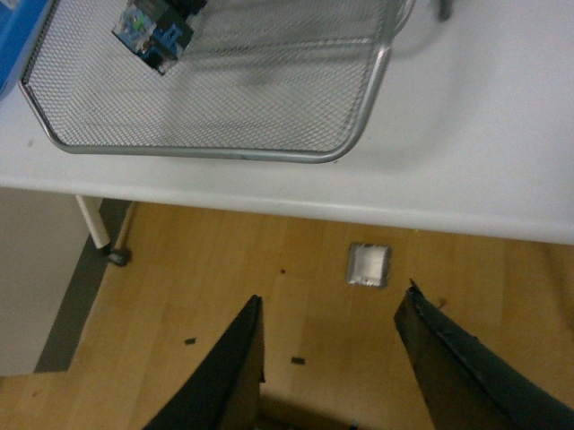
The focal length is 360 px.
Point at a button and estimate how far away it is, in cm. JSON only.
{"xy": [154, 26], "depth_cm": 23.1}
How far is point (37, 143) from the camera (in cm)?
42.5
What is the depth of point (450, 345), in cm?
7.5
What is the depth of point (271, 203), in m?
0.287
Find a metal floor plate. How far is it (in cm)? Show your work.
Pixel: (369, 266)
Edges: (366, 286), (371, 244)
Span in pixels = sqrt((371 - 366)^2 + (286 - 244)^2) = 42 px
Physical span: about 11.2 cm
Distance = focal length * physical span / span in pixels = 360 * 11.2 / 42 = 96.0 cm
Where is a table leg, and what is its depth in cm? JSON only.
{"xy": [94, 224], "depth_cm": 116.9}
